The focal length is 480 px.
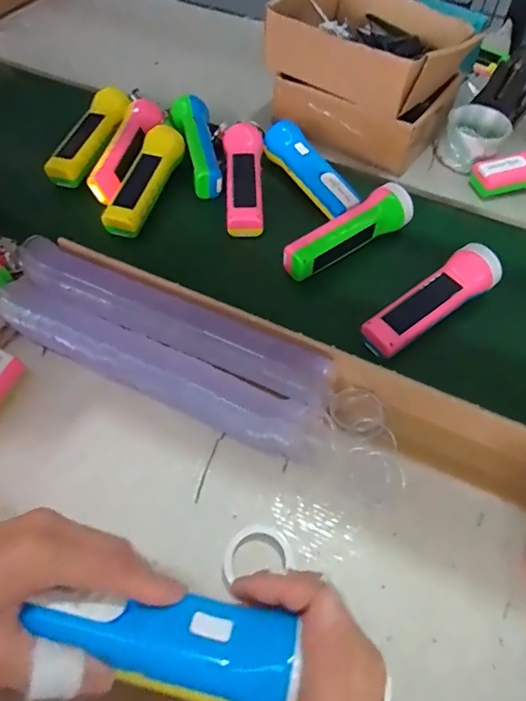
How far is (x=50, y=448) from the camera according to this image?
43.1 centimetres

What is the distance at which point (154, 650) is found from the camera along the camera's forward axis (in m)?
0.240

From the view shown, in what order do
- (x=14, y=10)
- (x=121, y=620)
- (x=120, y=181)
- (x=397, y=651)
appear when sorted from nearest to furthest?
(x=121, y=620) < (x=397, y=651) < (x=120, y=181) < (x=14, y=10)

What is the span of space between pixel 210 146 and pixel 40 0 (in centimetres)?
59.0

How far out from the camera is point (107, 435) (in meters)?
0.439

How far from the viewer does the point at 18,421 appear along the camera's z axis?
437mm

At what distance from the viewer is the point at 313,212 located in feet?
1.997

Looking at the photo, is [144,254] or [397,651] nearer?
[397,651]

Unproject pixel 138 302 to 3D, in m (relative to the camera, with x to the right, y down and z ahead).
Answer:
(-0.119, -0.046, 0.460)

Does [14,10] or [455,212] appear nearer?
[455,212]

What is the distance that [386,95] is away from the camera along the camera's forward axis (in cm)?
57.1

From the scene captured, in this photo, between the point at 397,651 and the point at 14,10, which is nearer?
the point at 397,651

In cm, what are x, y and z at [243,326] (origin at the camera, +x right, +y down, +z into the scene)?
(-1.8, -2.2, 44.3)

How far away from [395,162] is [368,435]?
1.308ft

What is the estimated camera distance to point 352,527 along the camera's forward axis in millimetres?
395

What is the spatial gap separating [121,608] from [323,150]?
0.647 m

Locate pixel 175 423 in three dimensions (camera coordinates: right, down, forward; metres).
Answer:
(-0.080, 0.067, 0.443)

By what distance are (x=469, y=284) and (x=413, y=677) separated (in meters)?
0.353

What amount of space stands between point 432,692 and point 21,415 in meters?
0.396

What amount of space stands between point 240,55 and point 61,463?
0.782 m

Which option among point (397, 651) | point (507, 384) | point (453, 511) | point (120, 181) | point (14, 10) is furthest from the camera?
point (14, 10)

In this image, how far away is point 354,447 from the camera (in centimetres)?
42.2

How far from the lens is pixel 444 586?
14.80 inches
